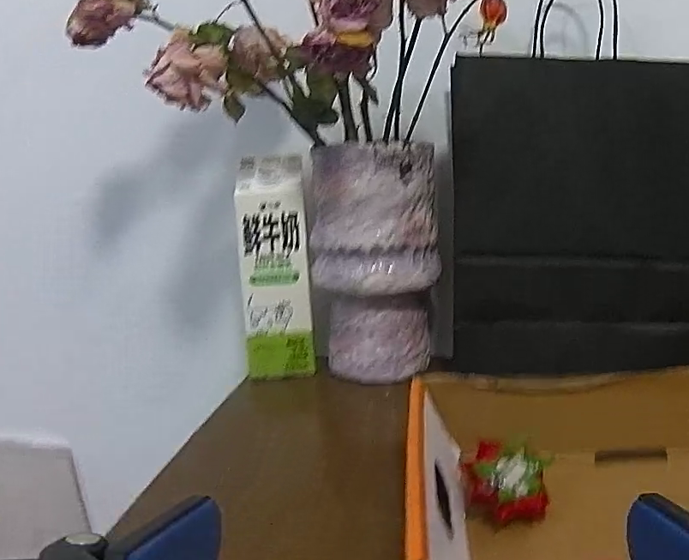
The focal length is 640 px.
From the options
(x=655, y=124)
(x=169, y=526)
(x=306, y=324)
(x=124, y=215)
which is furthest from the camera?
(x=124, y=215)

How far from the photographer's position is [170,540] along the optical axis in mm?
117

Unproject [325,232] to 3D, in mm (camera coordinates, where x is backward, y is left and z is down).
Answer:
(-642, 20, -47)

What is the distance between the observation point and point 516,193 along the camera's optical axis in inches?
23.66

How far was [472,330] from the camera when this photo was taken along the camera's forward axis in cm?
62.6

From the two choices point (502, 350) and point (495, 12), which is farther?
point (502, 350)

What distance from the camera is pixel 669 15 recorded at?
0.626 m

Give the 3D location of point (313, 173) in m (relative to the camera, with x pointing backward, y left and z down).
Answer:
(-0.649, 0.033, -0.108)

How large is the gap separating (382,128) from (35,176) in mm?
506

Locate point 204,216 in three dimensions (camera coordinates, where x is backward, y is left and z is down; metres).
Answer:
(-0.787, 0.176, -0.080)

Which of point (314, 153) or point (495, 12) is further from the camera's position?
point (314, 153)

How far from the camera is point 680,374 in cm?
42.7

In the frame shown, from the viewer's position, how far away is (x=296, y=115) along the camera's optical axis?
61.1 centimetres

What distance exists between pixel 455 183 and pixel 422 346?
0.581ft

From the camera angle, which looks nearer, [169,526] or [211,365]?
[169,526]

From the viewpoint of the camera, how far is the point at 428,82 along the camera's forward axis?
0.691m

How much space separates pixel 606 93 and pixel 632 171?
81 millimetres

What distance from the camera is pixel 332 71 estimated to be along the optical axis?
53.9 cm

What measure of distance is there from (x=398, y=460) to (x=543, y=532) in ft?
0.490

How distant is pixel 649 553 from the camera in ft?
0.374

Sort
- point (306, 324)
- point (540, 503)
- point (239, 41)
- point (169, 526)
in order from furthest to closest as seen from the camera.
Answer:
point (306, 324), point (239, 41), point (540, 503), point (169, 526)

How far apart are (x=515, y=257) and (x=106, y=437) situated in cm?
64.0

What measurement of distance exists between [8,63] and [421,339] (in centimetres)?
70.5
